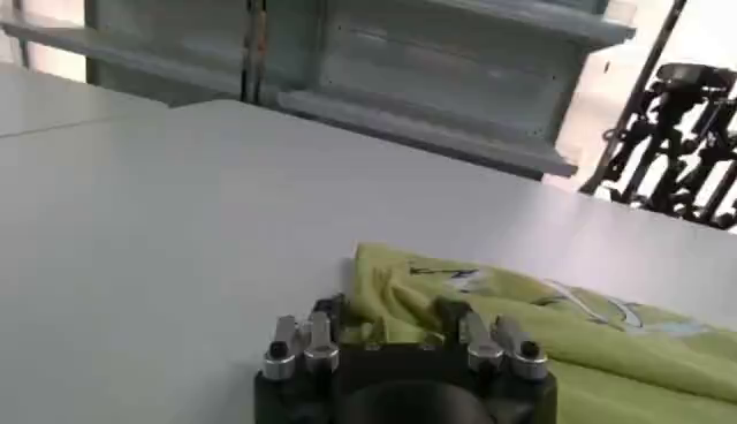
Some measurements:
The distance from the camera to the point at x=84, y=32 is 1193 mm.
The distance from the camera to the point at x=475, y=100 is 1384 mm.
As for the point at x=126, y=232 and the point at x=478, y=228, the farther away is the point at x=478, y=228.
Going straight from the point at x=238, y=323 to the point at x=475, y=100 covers 1359 mm.
